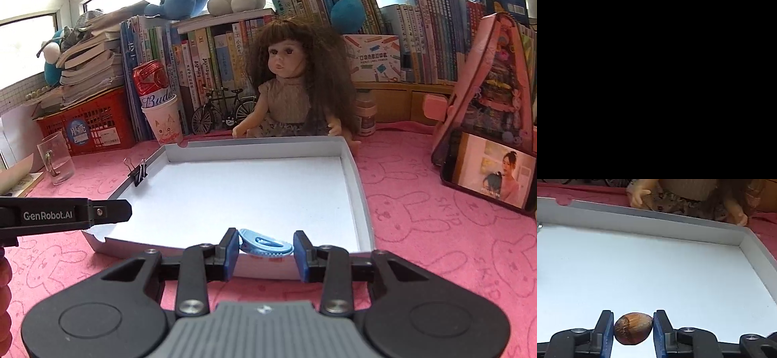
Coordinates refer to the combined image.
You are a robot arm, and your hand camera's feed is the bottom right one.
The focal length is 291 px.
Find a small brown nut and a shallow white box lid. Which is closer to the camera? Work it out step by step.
Small brown nut: at (632, 328), depth ≈ 14.7 cm
Shallow white box lid: at (637, 275), depth ≈ 30.7 cm
Depths: 14.7 < 30.7
Answer: small brown nut
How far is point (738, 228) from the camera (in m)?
0.395
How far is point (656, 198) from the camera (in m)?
0.434
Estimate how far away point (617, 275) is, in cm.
29.9
